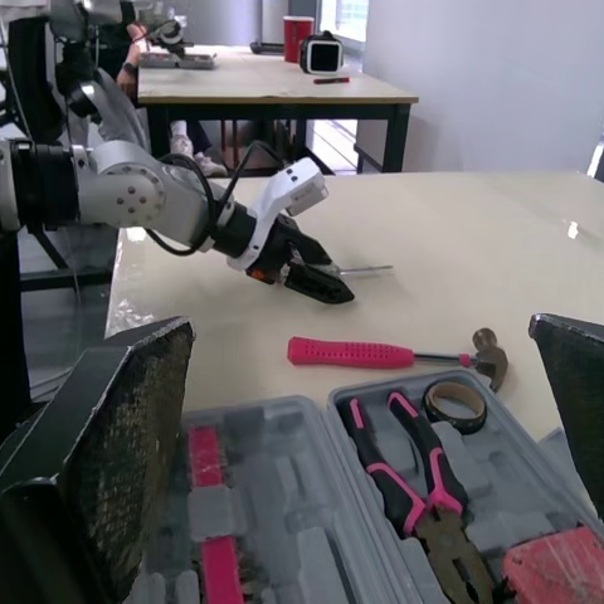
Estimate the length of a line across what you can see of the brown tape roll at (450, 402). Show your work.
Real size ≈ 4.3 cm
Edge pixels: (426, 391), (485, 419)
Size in the image = √((485 - 426)² + (419 - 391)²) = 65 px
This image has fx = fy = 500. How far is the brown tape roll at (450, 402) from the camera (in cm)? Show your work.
Distance from the camera = focal length · real size / size in the image = 500 · 4.3 / 65 = 33.1 cm
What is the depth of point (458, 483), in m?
0.282
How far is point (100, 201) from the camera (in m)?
0.370
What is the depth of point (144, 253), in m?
0.536
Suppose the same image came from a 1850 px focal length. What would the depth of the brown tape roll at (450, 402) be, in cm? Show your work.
Distance from the camera = focal length · real size / size in the image = 1850 · 4.3 / 65 = 122.4 cm
